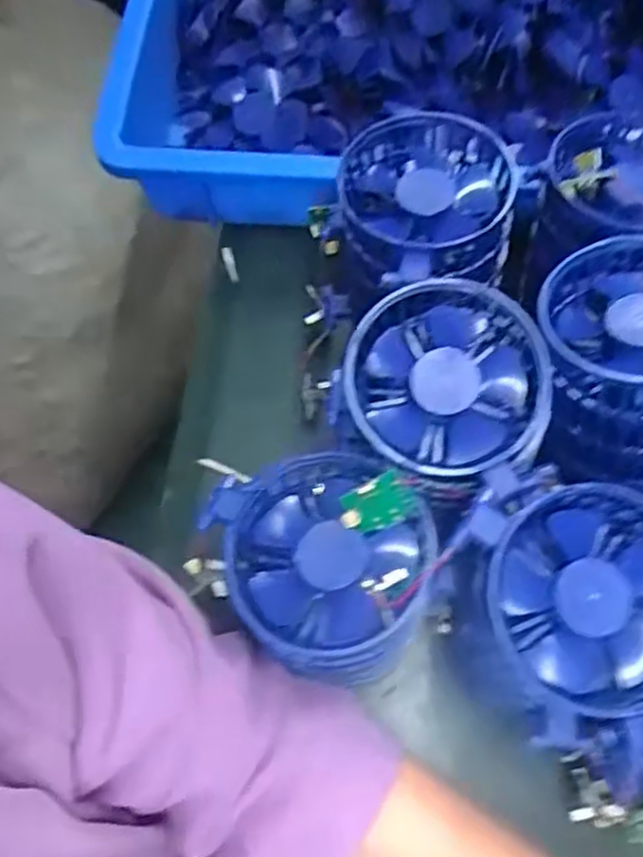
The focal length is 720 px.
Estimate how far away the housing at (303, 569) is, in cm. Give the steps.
Opposite edges: (199, 526), (435, 526)
Actual span ≈ 11.1 cm
Span in the image = 435 − 199 = 236 px
Distance = focal length × actual span / span in the image = 720 × 11.1 / 236 = 33.9 cm
